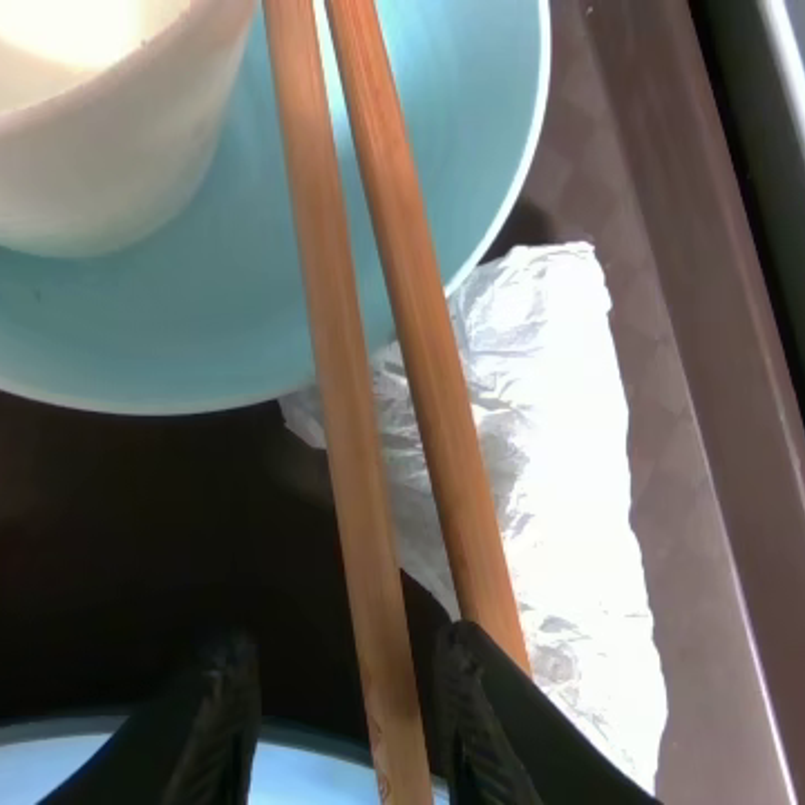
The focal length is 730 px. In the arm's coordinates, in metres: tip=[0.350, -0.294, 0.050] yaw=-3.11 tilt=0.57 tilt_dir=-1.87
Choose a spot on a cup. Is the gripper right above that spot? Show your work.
Cup: at (16, 115)
Where the gripper would land: (281, 591)
Offset right in the picture ≈ -0.033 m
Offset up in the picture ≈ 0.054 m
Picture right, in the arm's axes = (cos(yaw), sin(yaw)) = (cos(-3.11), sin(-3.11)) = (-1.000, -0.032)
Picture up, in the arm's axes = (-sin(yaw), cos(yaw)) = (0.032, -1.000)
Move = offset right × picture right + offset up × picture up = -0.033 × (-1.000, -0.032) + 0.054 × (0.032, -1.000) = (0.035, -0.053) m
New position = tip + move = (0.350, -0.294) + (0.035, -0.053) = (0.385, -0.347) m
Length of the move = √(0.035² + (-0.053)²) = 0.064 m
Lined up (within 0.02 m)? 0.064 ≥ 0.02, so no
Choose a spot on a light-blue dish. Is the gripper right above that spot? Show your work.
Light-blue dish: at (157, 327)
Where the gripper would land: (281, 591)
Offset right in the picture ≈ -0.025 m
Offset up in the picture ≈ 0.051 m
Picture right, in the arm's axes = (cos(yaw), sin(yaw)) = (cos(-3.11), sin(-3.11)) = (-1.000, -0.032)
Picture up, in the arm's axes = (-sin(yaw), cos(yaw)) = (0.032, -1.000)
Move = offset right × picture right + offset up × picture up = -0.025 × (-1.000, -0.032) + 0.051 × (0.032, -1.000) = (0.027, -0.050) m
New position = tip + move = (0.350, -0.294) + (0.027, -0.050) = (0.377, -0.344) m
Length of the move = √(0.027² + (-0.050)²) = 0.057 m
Lined up (within 0.02 m)? 0.057 ≥ 0.02, so no
